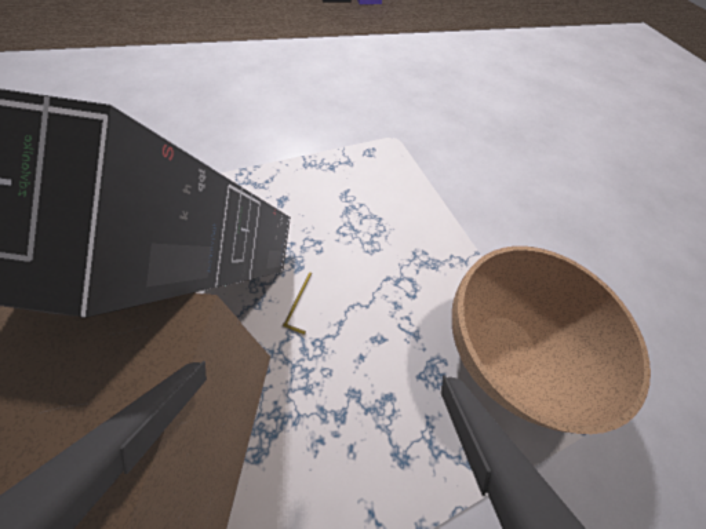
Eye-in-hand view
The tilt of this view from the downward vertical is 29 deg.
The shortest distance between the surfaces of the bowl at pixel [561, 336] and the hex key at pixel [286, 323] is 4.3 inches.
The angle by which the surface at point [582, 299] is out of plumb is 18 deg.
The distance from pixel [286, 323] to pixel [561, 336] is 8.5 inches.
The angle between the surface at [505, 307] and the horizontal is 37 deg.
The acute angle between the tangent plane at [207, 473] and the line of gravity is 0 deg.
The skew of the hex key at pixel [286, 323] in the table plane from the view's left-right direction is 71 deg.
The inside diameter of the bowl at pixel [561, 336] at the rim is 4.5 inches.
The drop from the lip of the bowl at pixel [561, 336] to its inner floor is 2.1 inches.
